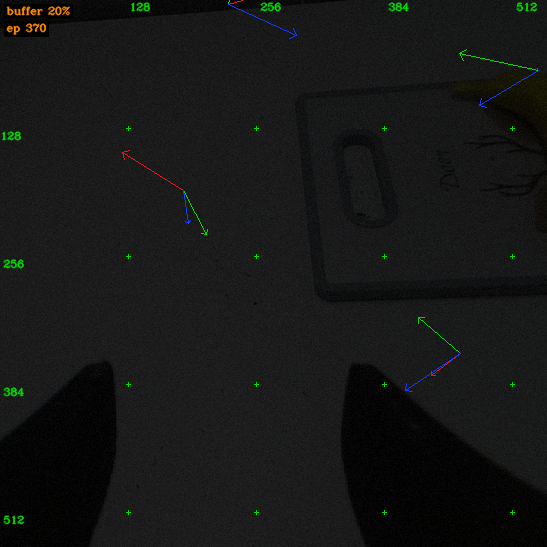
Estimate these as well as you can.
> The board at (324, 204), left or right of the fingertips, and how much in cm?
right by 7.8
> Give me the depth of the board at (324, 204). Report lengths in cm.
43.6
